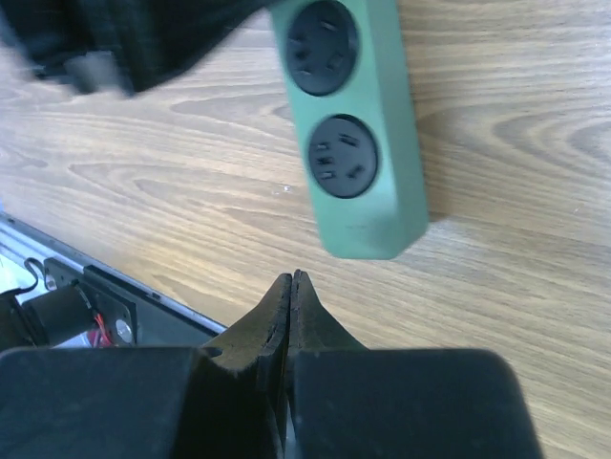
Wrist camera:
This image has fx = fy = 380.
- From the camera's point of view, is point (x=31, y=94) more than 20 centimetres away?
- Yes.
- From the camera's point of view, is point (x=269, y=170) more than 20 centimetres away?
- Yes.
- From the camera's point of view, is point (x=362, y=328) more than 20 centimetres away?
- Yes.
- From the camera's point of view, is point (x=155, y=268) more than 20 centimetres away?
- Yes.
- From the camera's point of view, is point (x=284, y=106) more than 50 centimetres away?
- No.
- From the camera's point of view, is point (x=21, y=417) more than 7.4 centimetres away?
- No.
